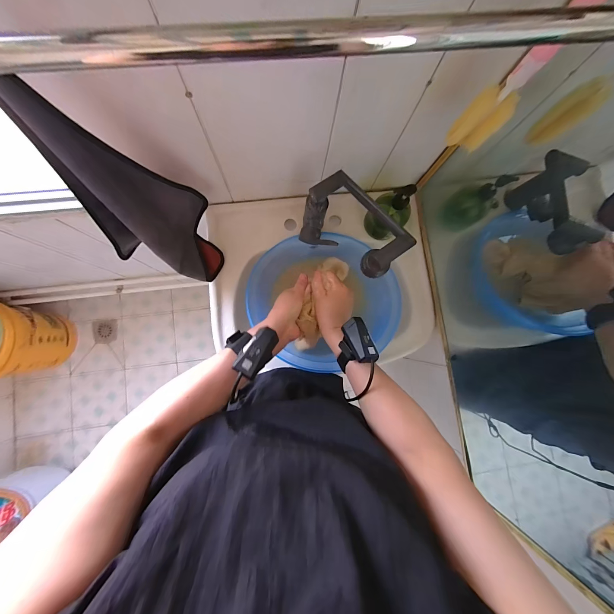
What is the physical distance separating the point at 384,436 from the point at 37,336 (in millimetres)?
1383

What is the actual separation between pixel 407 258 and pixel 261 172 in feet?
1.28

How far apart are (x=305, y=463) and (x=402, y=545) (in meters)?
0.10

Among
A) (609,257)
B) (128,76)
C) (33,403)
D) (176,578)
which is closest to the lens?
(176,578)

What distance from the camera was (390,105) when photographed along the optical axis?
16.92 inches

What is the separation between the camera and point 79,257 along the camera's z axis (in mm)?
995

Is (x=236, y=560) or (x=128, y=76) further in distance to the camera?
(x=128, y=76)

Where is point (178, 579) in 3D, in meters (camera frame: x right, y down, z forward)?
(-0.074, 0.156, 0.158)

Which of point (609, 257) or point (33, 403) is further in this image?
point (33, 403)

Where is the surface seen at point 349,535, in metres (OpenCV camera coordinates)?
(0.030, 0.157, 0.189)

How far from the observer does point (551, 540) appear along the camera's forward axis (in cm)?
155.8

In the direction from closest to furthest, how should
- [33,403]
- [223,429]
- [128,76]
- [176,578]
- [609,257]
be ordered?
[176,578] < [223,429] < [128,76] < [609,257] < [33,403]

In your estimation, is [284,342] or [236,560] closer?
[236,560]

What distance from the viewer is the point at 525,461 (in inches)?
59.98

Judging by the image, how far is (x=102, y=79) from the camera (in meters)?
0.36

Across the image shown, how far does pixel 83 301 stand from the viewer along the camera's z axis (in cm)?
135.2

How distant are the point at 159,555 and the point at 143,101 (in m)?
0.55

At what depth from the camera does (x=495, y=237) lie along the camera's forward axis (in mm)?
751

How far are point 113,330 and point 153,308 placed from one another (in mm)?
209

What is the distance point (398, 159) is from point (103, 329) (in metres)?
1.48

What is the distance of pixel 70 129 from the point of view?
0.30 metres

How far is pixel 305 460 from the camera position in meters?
0.26

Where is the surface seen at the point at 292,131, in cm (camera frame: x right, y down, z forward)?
(-2.9, -34.8, 54.5)
